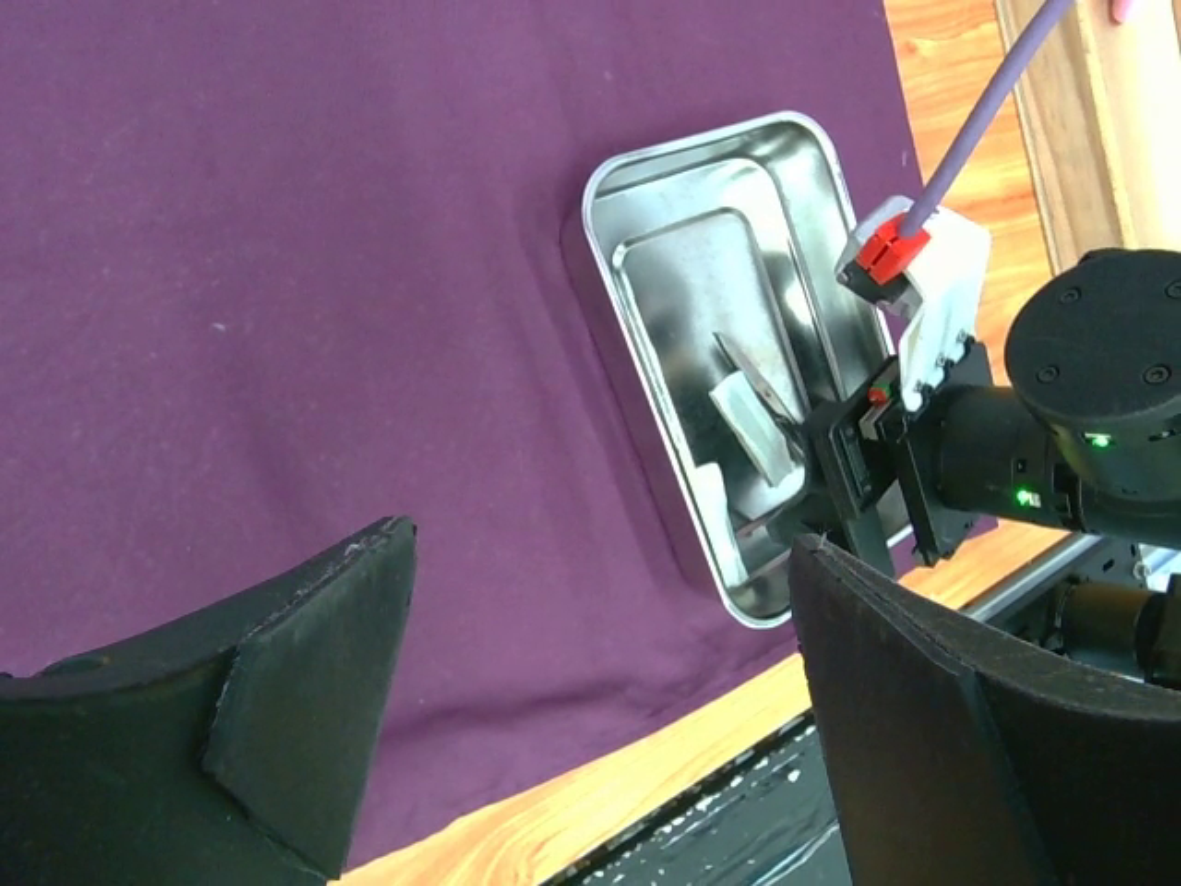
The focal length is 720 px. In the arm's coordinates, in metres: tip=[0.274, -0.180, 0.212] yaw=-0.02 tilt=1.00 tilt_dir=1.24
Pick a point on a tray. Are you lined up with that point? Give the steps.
Tray: pixel (703, 244)
Going straight down, the gripper lands at: (415, 507)
Error right in the image ≈ 0.150 m
Error up in the image ≈ 0.146 m
Image right, in the arm's axes = (cos(yaw), sin(yaw)) = (cos(-0.02), sin(-0.02)) = (1.000, -0.020)
Image up, in the arm's axes = (-sin(yaw), cos(yaw)) = (0.020, 1.000)
Move = error right · image right + error up · image up = 0.150 · (1.000, -0.020) + 0.146 · (0.020, 1.000) = (0.153, 0.143) m
Target = tip + move = (0.274, -0.180) + (0.153, 0.143) = (0.427, -0.037) m
Distance to move = √(0.153² + 0.143²) = 0.209 m
Lined up (within 0.02 m)? 0.209 ≥ 0.02, so no
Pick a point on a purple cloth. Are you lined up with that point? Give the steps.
Purple cloth: pixel (292, 314)
Going straight down, the gripper lands at: (415, 507)
Error right in the image ≈ -0.056 m
Error up in the image ≈ 0.081 m
Image right, in the arm's axes = (cos(yaw), sin(yaw)) = (cos(-0.02), sin(-0.02)) = (1.000, -0.020)
Image up, in the arm's axes = (-sin(yaw), cos(yaw)) = (0.020, 1.000)
Move = error right · image right + error up · image up = -0.056 · (1.000, -0.020) + 0.081 · (0.020, 1.000) = (-0.054, 0.082) m
Target = tip + move = (0.274, -0.180) + (-0.054, 0.082) = (0.220, -0.098) m
Distance to move = √((-0.054)² + 0.082²) = 0.098 m
Lined up (within 0.02 m)? 0.098 ≥ 0.02, so no
